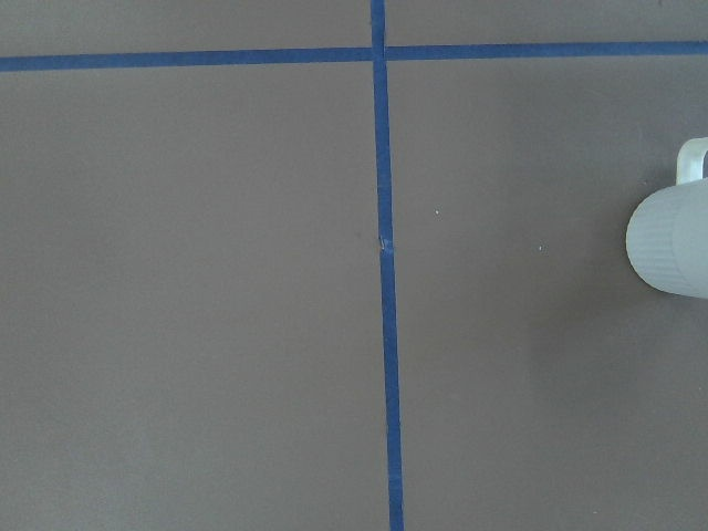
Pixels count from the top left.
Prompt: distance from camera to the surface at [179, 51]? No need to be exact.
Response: 0.35 meters

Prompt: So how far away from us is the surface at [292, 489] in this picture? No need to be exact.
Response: 0.36 meters

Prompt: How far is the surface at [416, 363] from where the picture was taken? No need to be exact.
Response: 0.36 meters

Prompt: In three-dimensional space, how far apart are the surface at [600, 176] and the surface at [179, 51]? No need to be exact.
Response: 0.31 meters

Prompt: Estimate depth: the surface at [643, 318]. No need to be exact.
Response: 0.37 meters

